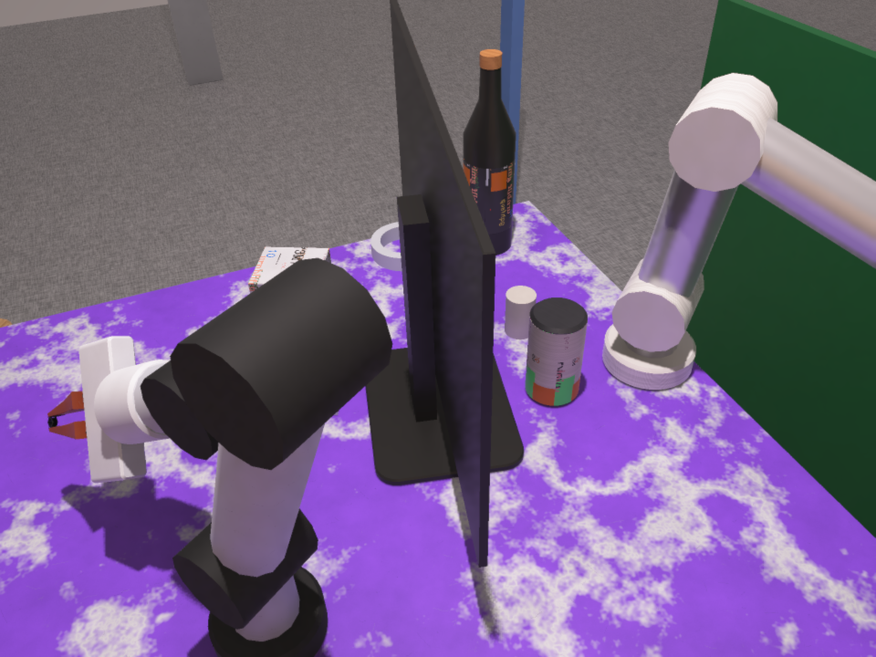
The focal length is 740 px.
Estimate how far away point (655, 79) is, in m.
3.536
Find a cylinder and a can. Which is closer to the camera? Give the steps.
Cylinder: pixel (518, 311), depth ≈ 96.9 cm
Can: pixel (555, 350), depth ≈ 84.0 cm
Depths: 84.0 < 96.9
Answer: can
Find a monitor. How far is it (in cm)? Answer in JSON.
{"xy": [441, 318], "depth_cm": 71.5}
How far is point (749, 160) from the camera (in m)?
0.700
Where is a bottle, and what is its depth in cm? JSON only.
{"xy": [491, 154], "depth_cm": 104.5}
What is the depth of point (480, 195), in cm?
109.0
